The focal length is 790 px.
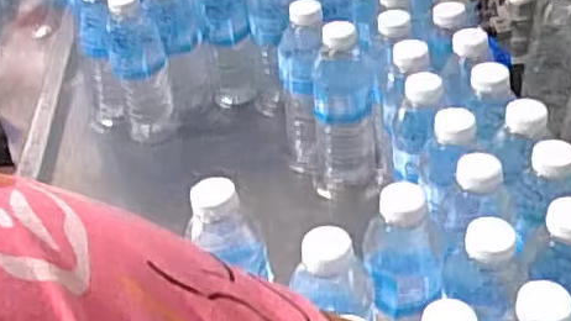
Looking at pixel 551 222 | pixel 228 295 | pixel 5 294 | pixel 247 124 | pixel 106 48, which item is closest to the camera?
pixel 5 294

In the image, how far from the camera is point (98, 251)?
211 mm

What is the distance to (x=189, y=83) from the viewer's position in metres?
0.981

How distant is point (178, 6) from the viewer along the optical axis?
922mm

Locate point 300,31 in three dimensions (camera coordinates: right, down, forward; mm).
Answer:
(16, -133, 810)

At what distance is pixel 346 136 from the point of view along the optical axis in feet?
2.582

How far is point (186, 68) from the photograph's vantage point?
3.168 ft

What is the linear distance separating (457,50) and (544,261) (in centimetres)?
23.5

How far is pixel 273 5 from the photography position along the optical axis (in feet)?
3.042

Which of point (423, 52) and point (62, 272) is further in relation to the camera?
point (423, 52)

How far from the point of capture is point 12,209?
0.209m

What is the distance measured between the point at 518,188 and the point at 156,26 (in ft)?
1.543

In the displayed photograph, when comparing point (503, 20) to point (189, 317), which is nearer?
point (189, 317)

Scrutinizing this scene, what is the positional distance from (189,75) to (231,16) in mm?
107

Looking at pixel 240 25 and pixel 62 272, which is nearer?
pixel 62 272

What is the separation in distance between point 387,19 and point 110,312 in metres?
0.591

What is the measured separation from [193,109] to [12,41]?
4.049 feet

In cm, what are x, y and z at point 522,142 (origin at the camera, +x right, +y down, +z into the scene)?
(19.3, -1.4, 63.4)

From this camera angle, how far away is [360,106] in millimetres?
751

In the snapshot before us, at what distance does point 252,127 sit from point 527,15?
0.370 meters

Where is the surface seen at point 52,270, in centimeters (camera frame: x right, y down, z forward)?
(-5.6, 2.6, 19.9)

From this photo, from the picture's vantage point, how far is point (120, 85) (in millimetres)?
921

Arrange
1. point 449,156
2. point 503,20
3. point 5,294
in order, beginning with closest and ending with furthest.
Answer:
point 5,294, point 449,156, point 503,20
